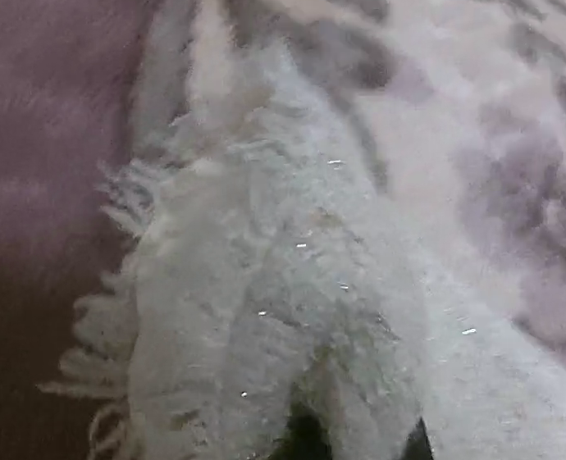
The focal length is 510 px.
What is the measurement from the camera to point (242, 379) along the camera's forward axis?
104 mm

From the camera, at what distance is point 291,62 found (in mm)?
159

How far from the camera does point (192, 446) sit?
3.90 inches

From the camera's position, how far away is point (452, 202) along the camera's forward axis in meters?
0.165

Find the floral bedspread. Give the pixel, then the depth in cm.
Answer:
(523,115), 20.9 cm

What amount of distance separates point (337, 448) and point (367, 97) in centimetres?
11.7

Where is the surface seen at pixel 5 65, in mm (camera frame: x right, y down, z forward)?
(-79, -48, 119)

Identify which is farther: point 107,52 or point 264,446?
point 107,52

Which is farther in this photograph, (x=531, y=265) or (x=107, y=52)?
(x=531, y=265)

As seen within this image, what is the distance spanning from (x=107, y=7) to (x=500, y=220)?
15.4 cm

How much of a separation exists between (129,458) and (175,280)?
4.2 cm

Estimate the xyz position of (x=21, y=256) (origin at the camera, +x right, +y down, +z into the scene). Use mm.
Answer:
(-62, 4, 106)

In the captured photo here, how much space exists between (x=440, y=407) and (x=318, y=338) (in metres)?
0.050

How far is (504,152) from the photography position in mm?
190

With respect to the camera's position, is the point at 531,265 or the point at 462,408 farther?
the point at 531,265

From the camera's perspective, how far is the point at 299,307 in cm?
10.9

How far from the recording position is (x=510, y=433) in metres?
0.132

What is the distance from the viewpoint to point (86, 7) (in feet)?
0.446
